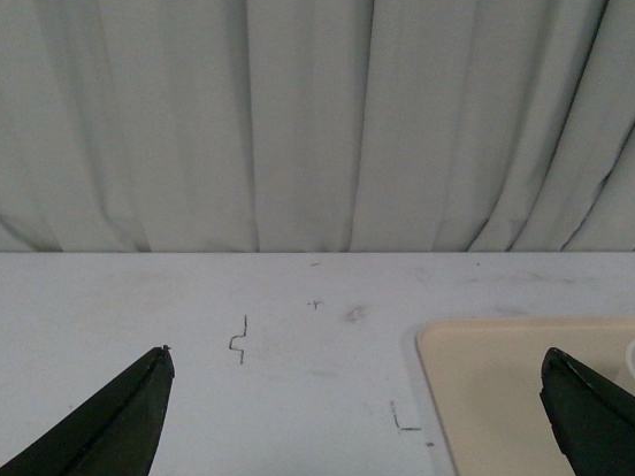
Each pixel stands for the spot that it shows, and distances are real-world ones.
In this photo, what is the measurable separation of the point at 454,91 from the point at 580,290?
28.5 centimetres

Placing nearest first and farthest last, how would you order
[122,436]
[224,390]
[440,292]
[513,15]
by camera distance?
[122,436] → [224,390] → [513,15] → [440,292]

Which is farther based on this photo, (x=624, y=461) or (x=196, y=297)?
(x=196, y=297)

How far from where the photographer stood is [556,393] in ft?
0.312

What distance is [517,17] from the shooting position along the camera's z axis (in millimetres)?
445

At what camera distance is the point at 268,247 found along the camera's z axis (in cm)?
59.1

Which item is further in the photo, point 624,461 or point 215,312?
point 215,312

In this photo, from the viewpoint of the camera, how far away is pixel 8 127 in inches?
18.92

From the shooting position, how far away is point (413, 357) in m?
0.446

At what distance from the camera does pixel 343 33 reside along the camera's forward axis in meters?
0.435

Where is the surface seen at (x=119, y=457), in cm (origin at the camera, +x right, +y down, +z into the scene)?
(-3.4, 3.8, 7.6)

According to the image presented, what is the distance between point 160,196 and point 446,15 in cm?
35.5

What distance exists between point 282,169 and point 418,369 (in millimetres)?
254

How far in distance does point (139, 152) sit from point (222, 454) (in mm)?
320

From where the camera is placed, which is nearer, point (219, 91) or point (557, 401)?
point (557, 401)

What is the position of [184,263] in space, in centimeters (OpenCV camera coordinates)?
(-17.0, 3.3, 58.1)

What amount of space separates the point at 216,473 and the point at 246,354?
0.409 ft

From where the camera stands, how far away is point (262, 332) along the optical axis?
47.3cm

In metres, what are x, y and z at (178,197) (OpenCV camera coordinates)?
(-0.162, -0.047, 0.532)

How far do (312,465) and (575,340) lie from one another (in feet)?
0.999

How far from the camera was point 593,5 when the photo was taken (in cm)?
44.3

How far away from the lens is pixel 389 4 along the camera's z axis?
419 millimetres

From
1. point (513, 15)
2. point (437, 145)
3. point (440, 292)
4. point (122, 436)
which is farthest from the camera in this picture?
point (440, 292)
